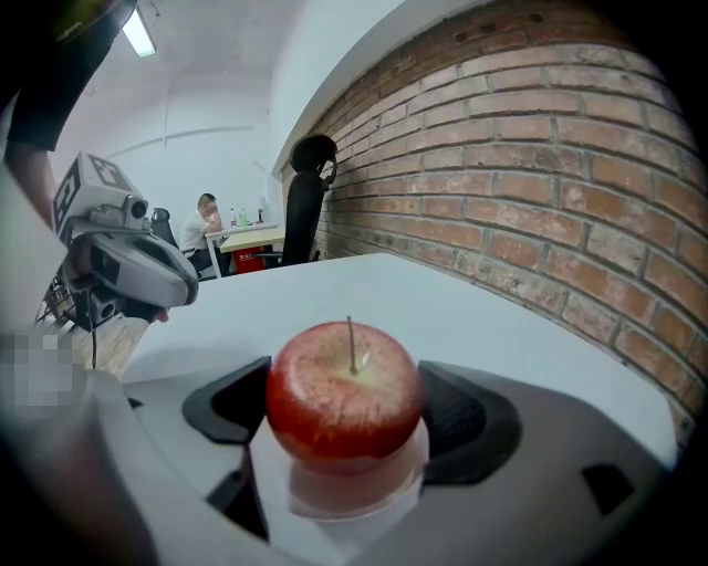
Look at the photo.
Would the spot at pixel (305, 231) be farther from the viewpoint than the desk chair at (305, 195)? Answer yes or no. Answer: Yes
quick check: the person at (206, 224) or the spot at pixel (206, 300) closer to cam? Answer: The spot at pixel (206, 300)
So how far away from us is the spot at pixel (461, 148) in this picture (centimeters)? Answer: 27.3 centimeters
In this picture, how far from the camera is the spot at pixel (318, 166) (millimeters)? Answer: 603 millimeters
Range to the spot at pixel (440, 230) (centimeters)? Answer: 37.8 centimeters
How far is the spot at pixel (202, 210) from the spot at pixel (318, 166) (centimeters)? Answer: 153.7 centimeters
